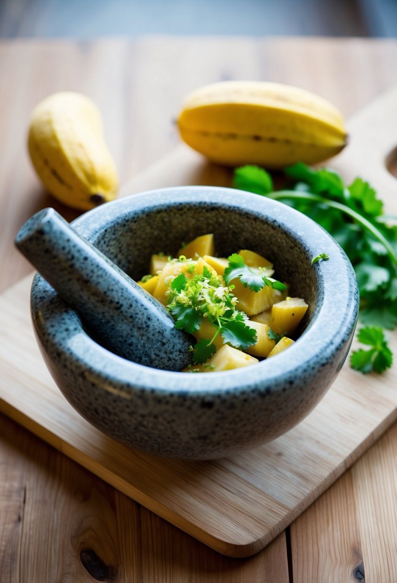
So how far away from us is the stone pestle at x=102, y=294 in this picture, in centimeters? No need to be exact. 48 centimeters
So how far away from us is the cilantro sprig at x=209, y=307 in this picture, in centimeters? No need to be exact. 49 centimeters
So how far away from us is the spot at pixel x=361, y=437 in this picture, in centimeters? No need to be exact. 52 centimeters
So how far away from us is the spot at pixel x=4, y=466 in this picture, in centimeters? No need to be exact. 52 centimeters
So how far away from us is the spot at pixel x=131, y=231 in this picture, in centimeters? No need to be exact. 54 centimeters
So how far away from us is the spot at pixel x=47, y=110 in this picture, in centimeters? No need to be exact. 66 centimeters
